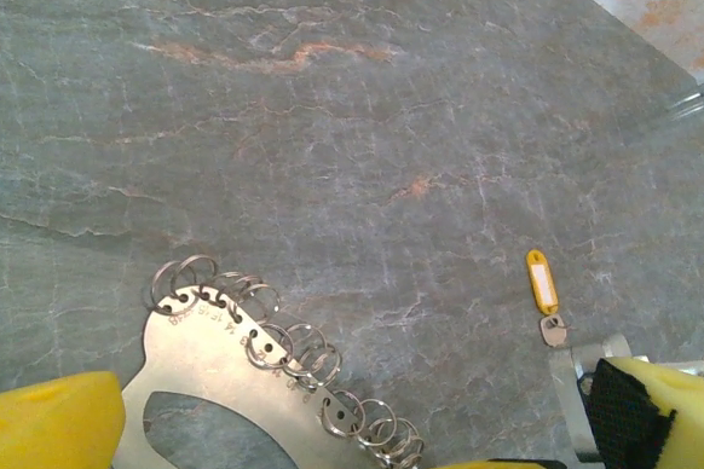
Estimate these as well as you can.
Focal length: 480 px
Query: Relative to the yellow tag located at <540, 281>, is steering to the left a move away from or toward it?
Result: away from
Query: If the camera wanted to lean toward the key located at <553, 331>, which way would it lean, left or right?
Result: right
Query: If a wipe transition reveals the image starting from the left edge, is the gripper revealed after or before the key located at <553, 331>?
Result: before
